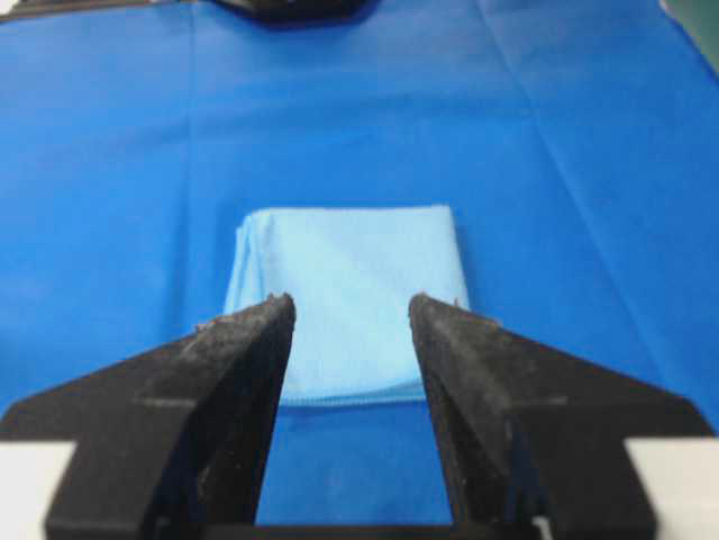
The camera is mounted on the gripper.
> How far is the spot at <348, 244> from where the picture was taken?
0.475m.
> How far is the spot at <337, 152> from where the picture was taken?
0.578m.
> How far is the spot at <33, 315> from where the picture was taken?
0.472m.
